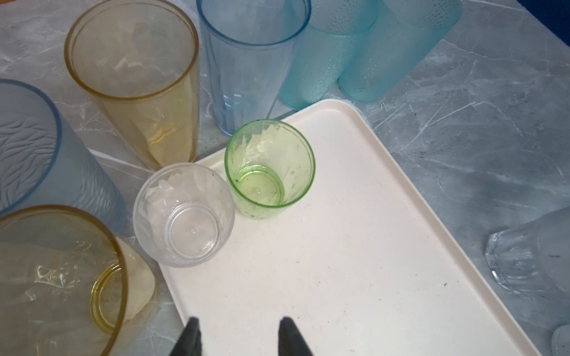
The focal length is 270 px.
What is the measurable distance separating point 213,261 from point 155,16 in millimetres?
199

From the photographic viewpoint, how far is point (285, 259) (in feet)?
0.887

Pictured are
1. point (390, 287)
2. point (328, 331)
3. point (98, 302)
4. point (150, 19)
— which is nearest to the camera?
point (150, 19)

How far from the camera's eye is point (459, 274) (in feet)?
1.009

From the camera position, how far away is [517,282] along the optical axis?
0.299m

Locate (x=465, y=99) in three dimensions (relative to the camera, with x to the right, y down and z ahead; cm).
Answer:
(23.6, -9.8, 40.5)

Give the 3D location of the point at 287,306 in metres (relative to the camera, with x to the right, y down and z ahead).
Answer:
(0.001, 0.114, 0.256)

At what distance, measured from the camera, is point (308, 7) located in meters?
0.201

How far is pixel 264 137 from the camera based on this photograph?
0.815ft

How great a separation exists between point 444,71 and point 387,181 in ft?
0.645

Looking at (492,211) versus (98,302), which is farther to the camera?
(492,211)

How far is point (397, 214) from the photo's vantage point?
316 millimetres

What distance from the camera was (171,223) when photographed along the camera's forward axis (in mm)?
249

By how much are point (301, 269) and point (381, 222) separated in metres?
0.102

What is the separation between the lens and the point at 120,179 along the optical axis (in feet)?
0.857

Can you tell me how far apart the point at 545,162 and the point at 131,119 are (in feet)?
1.565

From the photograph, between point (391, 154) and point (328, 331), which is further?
point (391, 154)

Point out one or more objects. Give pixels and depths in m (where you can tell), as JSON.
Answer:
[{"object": "teal dimpled tumbler", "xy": [331, 30]}, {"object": "short green translucent tumbler", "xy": [267, 170], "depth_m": 0.294}, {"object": "pale blue tumbler", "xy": [252, 41]}, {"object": "tall yellow tumbler", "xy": [133, 71]}, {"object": "short clear tumbler", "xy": [185, 216]}]
